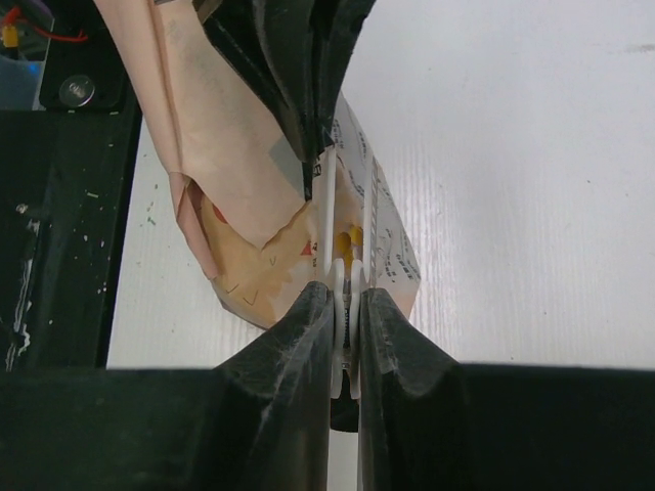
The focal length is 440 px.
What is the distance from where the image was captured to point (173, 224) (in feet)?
1.174

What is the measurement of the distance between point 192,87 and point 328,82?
0.088 metres

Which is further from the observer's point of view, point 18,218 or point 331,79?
point 18,218

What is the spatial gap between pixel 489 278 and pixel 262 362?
27.6 cm

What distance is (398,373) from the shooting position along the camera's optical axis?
0.076 m

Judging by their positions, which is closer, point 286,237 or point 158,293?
point 286,237

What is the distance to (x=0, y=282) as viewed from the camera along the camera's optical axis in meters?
0.355

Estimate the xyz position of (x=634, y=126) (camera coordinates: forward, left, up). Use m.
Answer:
(0.343, -0.251, 0.098)

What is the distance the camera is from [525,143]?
0.347 metres

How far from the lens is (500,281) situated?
12.78 inches

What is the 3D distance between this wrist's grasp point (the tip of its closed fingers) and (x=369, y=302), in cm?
2.2

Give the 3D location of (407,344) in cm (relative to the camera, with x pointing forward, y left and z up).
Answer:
(9.5, -1.8, -2.1)

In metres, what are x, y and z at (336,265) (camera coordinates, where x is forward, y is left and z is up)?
(0.153, -0.003, -0.007)

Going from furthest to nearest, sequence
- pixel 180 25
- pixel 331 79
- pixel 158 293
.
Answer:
pixel 158 293, pixel 180 25, pixel 331 79

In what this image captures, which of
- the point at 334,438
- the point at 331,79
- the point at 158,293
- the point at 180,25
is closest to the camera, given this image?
the point at 331,79

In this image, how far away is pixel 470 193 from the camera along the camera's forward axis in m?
0.342

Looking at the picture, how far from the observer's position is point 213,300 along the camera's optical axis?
341mm

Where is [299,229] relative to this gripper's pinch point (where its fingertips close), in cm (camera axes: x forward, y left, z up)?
(9.9, 2.2, 2.6)

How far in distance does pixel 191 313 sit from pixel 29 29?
11.49 inches

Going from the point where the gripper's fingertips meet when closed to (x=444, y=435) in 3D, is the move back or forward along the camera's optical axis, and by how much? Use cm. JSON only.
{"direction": "back", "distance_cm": 10.9}

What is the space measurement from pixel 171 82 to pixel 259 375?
20.4 centimetres

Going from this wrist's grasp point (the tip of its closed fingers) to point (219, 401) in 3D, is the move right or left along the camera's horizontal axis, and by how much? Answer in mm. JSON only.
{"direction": "left", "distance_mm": 16}

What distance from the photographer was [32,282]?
354 mm

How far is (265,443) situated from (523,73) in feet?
1.288

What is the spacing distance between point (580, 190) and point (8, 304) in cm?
45.2

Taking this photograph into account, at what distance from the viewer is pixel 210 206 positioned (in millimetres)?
255

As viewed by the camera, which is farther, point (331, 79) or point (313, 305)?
point (331, 79)
